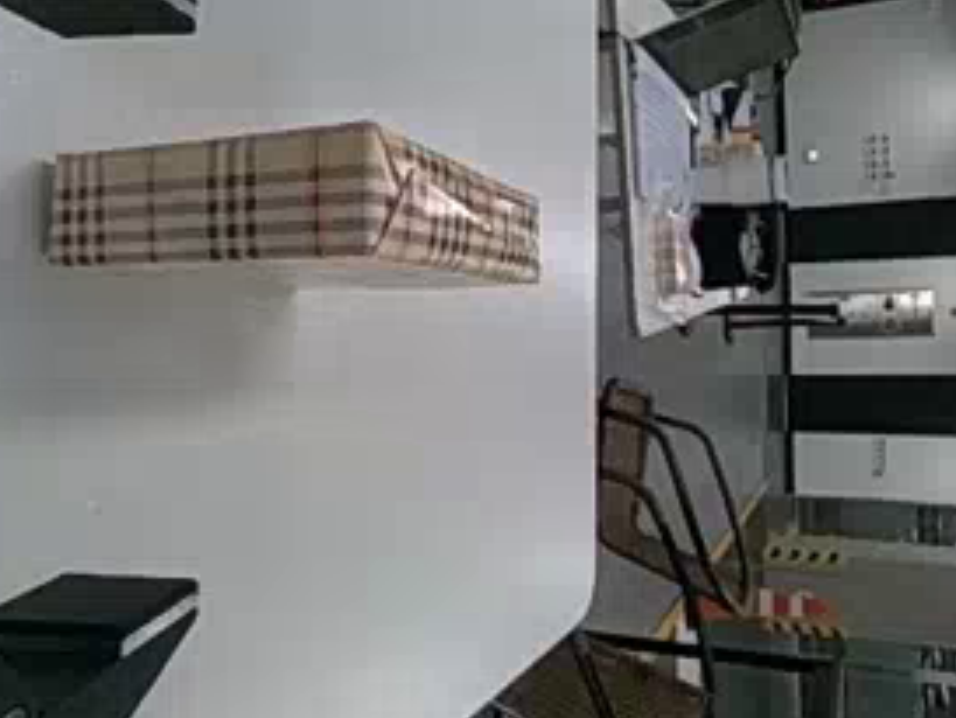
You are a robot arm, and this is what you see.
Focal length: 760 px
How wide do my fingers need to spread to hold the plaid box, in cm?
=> 3.0 cm.
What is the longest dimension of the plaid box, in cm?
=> 13.9 cm.
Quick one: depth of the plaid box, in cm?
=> 18.4 cm.
